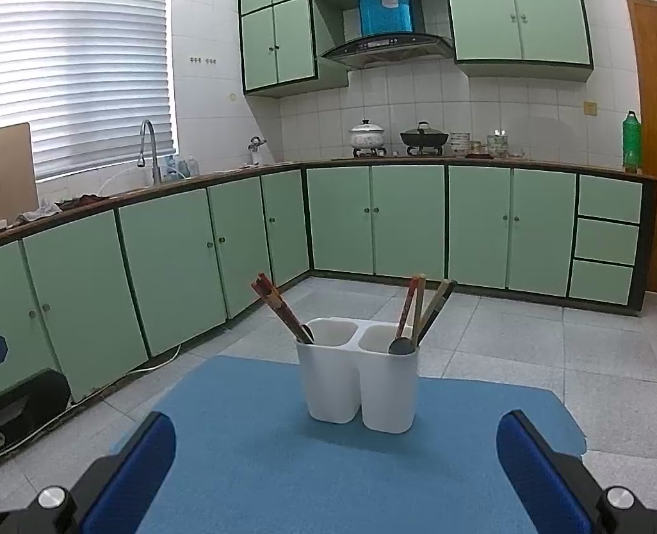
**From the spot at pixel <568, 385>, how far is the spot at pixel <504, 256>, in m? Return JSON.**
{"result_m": 0.92}

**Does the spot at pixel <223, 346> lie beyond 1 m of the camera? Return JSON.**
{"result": true}

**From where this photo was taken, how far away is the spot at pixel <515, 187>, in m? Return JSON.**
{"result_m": 1.89}

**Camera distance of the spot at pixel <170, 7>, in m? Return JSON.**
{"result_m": 1.99}

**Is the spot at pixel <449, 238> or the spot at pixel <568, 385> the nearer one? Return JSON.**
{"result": "spot at pixel <568, 385>"}

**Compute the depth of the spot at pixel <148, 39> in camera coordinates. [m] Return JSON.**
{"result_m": 1.92}

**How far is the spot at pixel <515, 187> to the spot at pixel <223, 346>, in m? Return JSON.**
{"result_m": 1.69}

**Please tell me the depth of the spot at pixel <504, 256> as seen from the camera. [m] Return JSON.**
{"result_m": 2.02}

